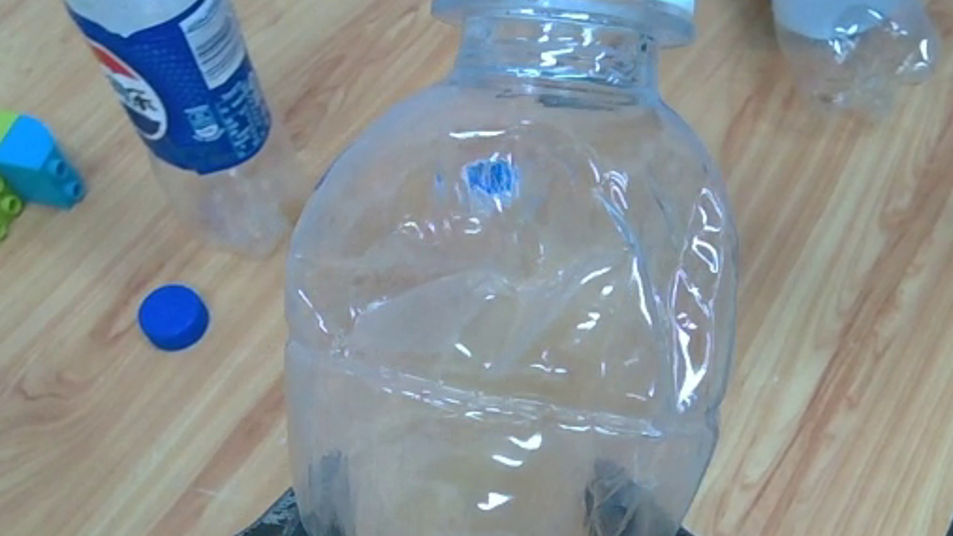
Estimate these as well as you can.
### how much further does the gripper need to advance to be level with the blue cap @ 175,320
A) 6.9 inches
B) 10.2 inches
A)

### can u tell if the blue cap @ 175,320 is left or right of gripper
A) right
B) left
B)

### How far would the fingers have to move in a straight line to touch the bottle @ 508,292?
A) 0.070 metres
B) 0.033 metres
A)

